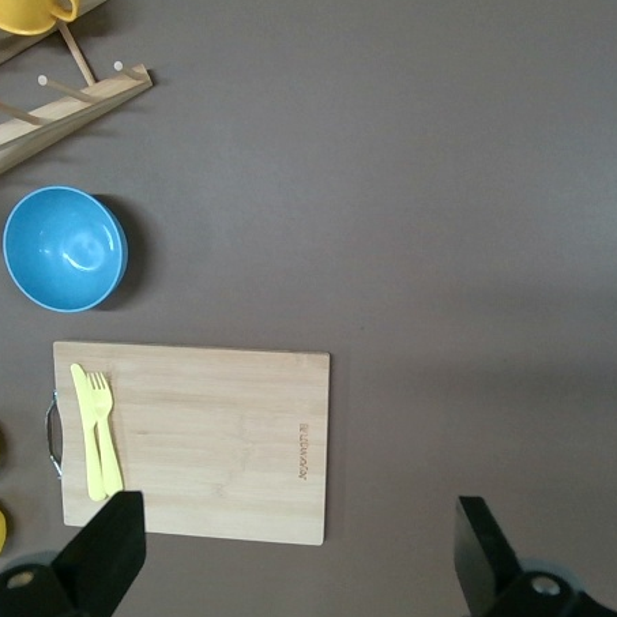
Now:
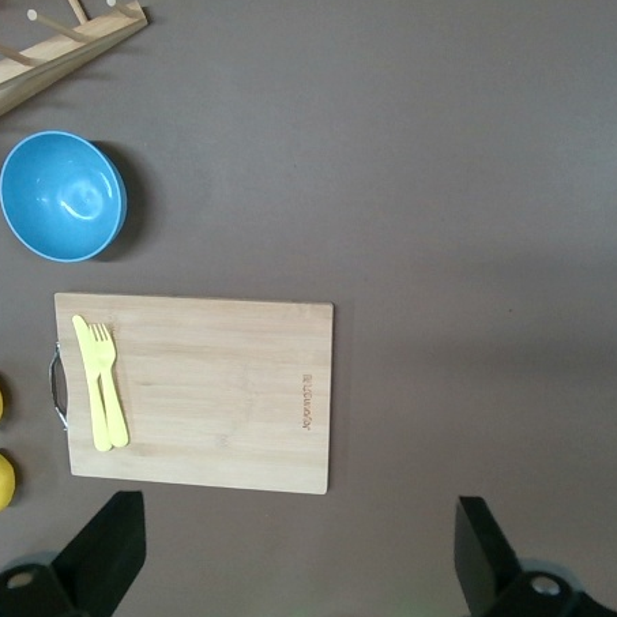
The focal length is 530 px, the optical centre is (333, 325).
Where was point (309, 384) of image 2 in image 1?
[306, 434]
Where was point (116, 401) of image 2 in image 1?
[111, 449]
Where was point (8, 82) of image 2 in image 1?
[17, 140]
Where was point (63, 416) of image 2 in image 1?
[57, 464]
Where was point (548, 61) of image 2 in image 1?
[536, 122]
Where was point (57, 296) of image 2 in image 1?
[56, 344]
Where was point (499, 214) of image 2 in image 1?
[492, 266]
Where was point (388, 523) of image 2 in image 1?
[386, 575]
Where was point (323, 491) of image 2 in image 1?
[319, 541]
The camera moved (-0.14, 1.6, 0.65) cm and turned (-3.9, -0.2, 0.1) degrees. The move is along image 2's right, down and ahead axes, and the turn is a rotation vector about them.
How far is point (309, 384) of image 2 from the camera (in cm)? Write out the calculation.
Match in image 1: (306, 434)
Lens distortion: small
Corrected for the turn = (306, 434) rotated by (3.9, 0.2, -0.1) degrees = (308, 397)
Parallax in y = 397 - 384 = 13 px
Pixels from centre = 397 - 325 = 72 px
Depth = (focal length * move down - pixels from centre * move ahead) / parallax = (530 * 1.6 - 72 * 0.65) / 13 = (848 - 46.8) / 13 = 801.2 / 13 = 61.6 cm
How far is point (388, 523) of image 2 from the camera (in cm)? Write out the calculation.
Match in image 1: (386, 575)
Lens distortion: small
Corrected for the turn = (386, 575) rotated by (3.9, 0.2, -0.1) degrees = (387, 532)
Parallax in y = 532 - 523 = 9 px, too small to triangulate
Depth by eye ~ 66.9 cm
